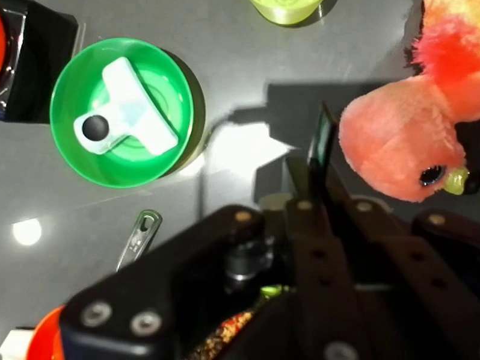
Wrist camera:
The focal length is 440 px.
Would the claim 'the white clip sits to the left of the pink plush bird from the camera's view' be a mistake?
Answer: no
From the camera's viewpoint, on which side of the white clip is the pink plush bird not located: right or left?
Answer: left
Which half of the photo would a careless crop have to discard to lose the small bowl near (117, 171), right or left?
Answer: left
